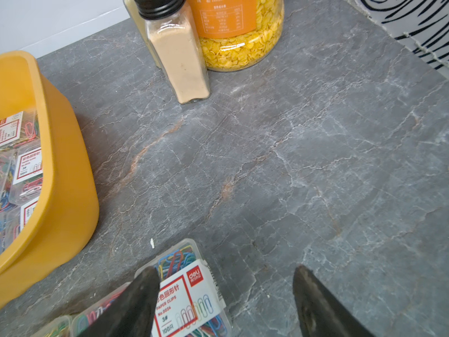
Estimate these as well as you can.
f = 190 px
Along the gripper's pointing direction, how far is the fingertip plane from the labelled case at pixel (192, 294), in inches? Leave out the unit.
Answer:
0.8
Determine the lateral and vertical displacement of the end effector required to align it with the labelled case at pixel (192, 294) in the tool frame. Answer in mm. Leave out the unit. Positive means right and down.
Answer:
-24, 46
